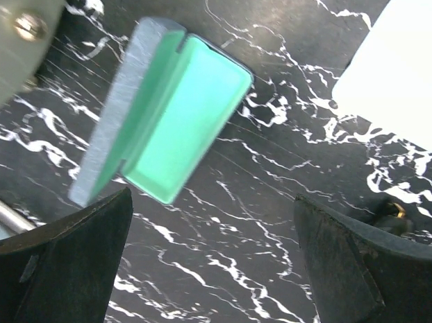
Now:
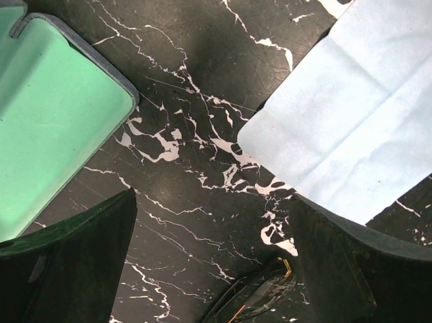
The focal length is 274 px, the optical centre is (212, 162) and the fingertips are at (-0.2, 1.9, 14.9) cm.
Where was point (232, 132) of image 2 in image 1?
[327, 90]
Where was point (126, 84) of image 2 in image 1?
[244, 70]
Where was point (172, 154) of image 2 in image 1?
[281, 118]
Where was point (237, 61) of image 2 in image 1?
[323, 33]
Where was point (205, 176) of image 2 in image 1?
[310, 132]
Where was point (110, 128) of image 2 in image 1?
[234, 104]
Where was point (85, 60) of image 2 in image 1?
[218, 57]
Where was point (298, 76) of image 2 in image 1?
[377, 32]
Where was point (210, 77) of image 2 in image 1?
[304, 50]
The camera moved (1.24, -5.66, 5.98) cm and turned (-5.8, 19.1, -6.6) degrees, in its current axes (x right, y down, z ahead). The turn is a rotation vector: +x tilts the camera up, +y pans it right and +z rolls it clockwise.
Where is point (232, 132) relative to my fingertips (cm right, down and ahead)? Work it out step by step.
In image 1: (327, 90)
Lens distortion: small
Without the rotation = (327, 90) rotated by (5.8, -19.1, 6.6) degrees = (240, 75)
Parallax in y = 75 - 132 = -57 px
Pixels from centre = 75 - 162 = -87 px
Depth = (focal length × move down - pixels from centre × move ahead) / parallax = (274 × (-5.66) - (-87) × 5.98) / (-57) = (-1550.84 - (-520.26)) / (-57) = -1030.58 / (-57) = 18.1 cm
Right of the camera = (x - centre x) × depth / focal length = (232 - 212) × 18.1 / 274 = 1.3 cm
Down from the camera = (y - centre y) × depth / focal length = (132 - 162) × 18.1 / 274 = -2.0 cm
From the fingertips = (right, down, depth) - fingertips = (1.3, -2.0, 18.1) - (-0.2, 1.9, 14.9) = (1.5, -3.9, 3.2) cm
Between the fingers? no
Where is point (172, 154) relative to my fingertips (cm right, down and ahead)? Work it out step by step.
In image 1: (281, 118)
Lens distortion: small
Without the rotation = (281, 118) rotated by (5.8, -19.1, 6.6) degrees = (195, 94)
Parallax in y = 94 - 154 = -60 px
Pixels from centre = 94 - 162 = -68 px
Depth = (focal length × move down - pixels from centre × move ahead) / parallax = (274 × (-5.66) - (-68) × 5.98) / (-60) = (-1550.84 - (-406.64)) / (-60) = -1144.2 / (-60) = 19.1 cm
Right of the camera = (x - centre x) × depth / focal length = (172 - 212) × 19.1 / 274 = -2.8 cm
Down from the camera = (y - centre y) × depth / focal length = (154 - 162) × 19.1 / 274 = -0.6 cm
From the fingertips = (right, down, depth) - fingertips = (-2.8, -0.6, 19.1) - (-0.2, 1.9, 14.9) = (-2.6, -2.5, 4.2) cm
Between the fingers? no
